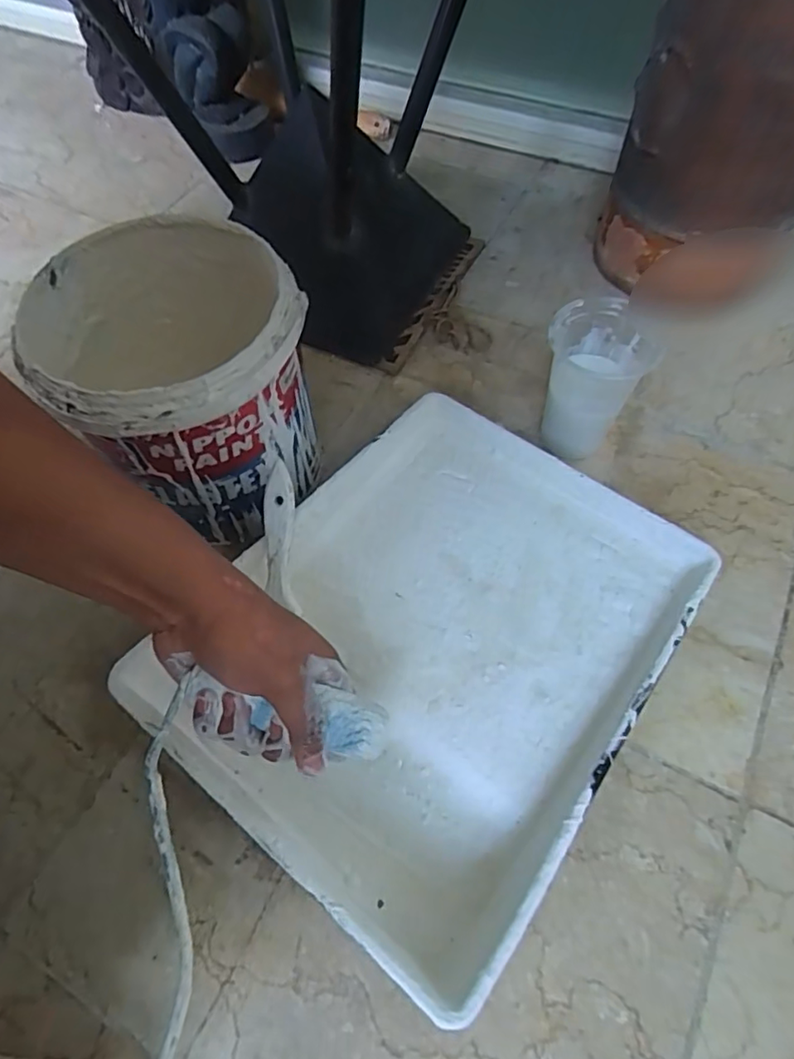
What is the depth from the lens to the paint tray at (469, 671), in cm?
41.7
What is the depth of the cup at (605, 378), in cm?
50.1
